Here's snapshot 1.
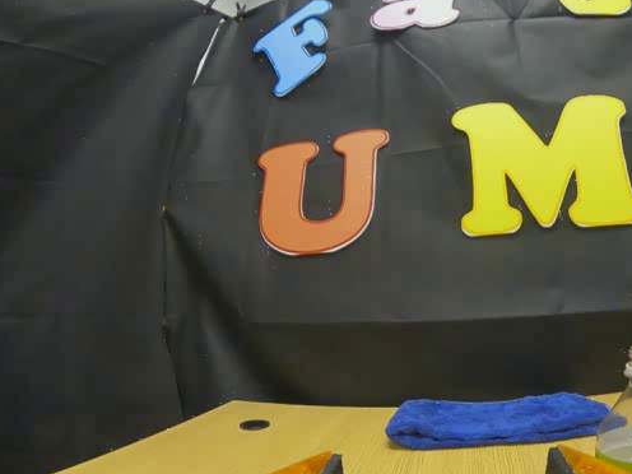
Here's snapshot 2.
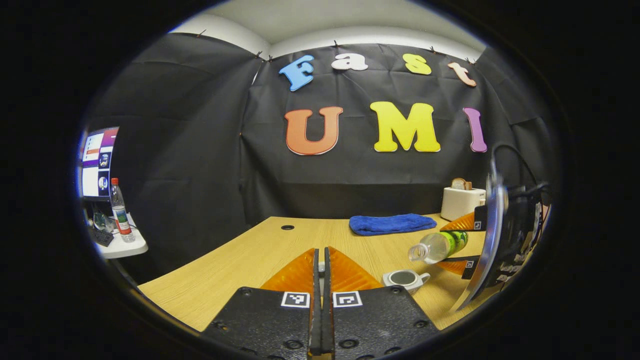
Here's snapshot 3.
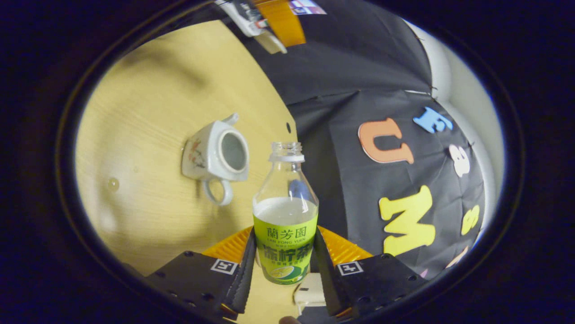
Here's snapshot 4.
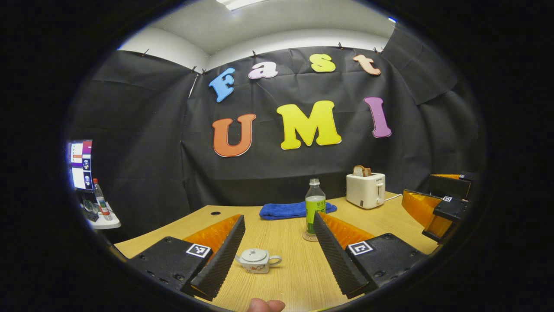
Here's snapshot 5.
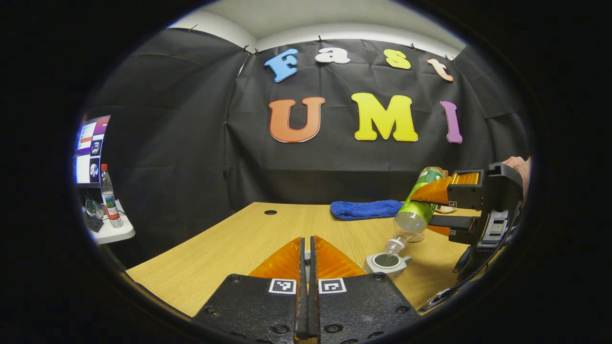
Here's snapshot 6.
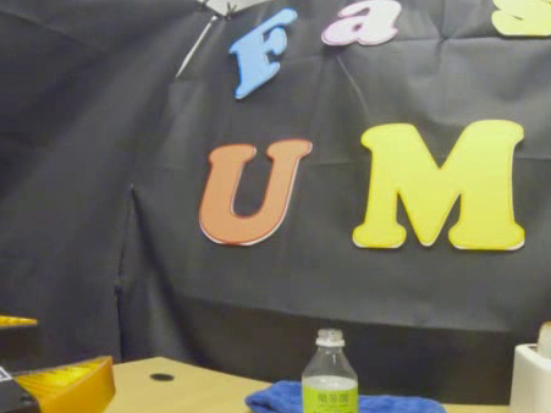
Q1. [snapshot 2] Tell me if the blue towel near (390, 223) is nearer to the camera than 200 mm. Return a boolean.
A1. false

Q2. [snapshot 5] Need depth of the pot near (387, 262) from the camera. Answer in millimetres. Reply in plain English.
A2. Somewhere near 165 mm.

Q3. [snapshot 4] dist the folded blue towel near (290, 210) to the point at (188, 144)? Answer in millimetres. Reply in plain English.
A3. roughly 798 mm

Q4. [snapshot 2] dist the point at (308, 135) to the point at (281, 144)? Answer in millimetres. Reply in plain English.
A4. Best guess: 144 mm.

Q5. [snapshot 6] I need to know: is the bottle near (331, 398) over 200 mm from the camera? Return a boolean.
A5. true

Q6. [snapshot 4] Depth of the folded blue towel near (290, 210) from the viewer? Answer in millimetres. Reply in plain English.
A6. Its depth is about 578 mm.

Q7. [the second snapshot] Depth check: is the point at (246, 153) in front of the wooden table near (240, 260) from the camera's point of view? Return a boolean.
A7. false

